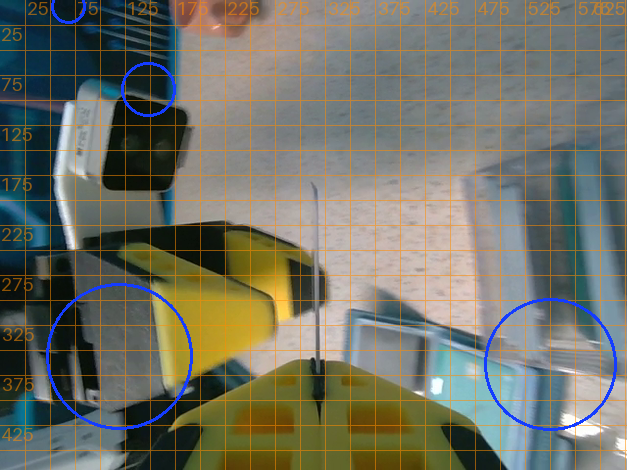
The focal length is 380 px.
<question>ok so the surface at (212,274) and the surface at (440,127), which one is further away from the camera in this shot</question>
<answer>The surface at (440,127)</answer>
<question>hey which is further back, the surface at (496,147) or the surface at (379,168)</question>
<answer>The surface at (379,168)</answer>
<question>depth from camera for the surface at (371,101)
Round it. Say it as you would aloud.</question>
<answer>Thirty-three centimetres</answer>
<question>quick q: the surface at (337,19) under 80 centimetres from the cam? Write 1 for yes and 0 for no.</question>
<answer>1</answer>
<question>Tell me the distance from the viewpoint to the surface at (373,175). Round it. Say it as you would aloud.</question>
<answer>Thirty-three centimetres</answer>
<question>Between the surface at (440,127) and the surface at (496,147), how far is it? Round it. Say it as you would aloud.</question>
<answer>Five centimetres</answer>
